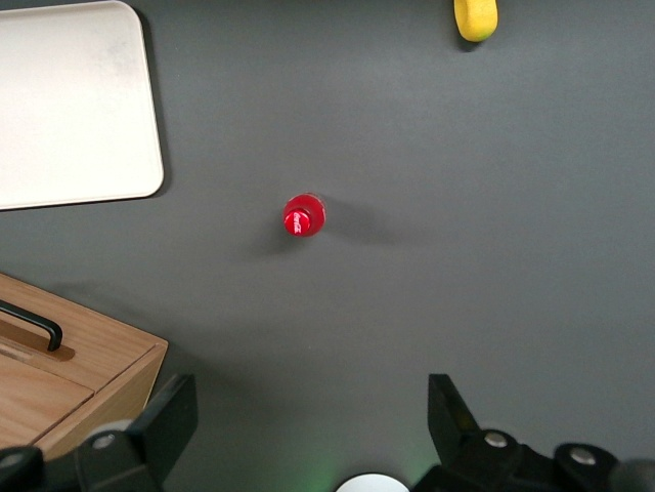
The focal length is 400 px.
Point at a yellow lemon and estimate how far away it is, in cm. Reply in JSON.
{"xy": [476, 15], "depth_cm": 49.9}
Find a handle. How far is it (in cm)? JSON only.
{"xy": [51, 327], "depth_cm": 50.0}
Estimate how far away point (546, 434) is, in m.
0.649
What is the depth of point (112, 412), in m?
0.490
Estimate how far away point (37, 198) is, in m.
0.595
